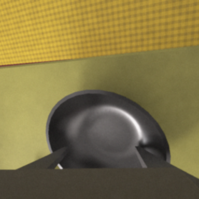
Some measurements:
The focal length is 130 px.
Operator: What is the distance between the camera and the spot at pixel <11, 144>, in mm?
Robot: 223 millimetres
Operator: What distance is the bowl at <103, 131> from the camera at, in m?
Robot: 0.146 metres
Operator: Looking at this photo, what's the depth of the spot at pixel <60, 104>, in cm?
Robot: 11.7 centimetres
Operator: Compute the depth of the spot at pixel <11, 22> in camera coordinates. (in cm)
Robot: 105.3 centimetres
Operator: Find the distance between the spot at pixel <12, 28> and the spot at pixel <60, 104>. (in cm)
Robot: 125.8 centimetres
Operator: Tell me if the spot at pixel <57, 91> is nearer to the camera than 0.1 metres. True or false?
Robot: false
